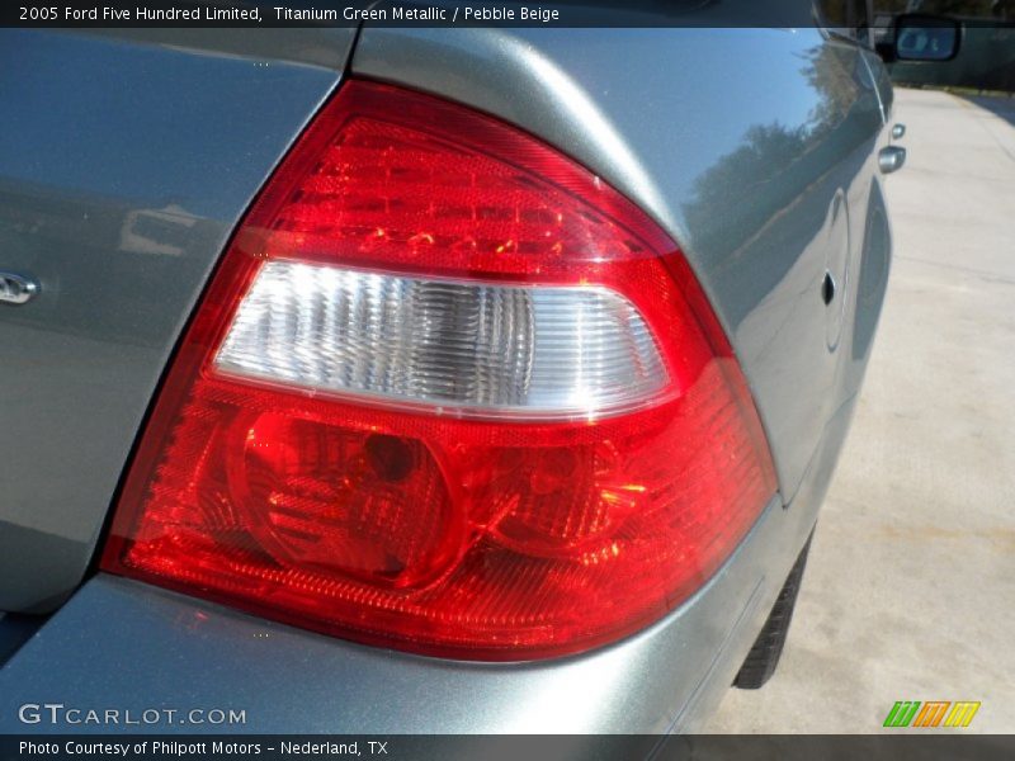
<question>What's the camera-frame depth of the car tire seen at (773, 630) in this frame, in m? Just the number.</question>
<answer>2.228</answer>
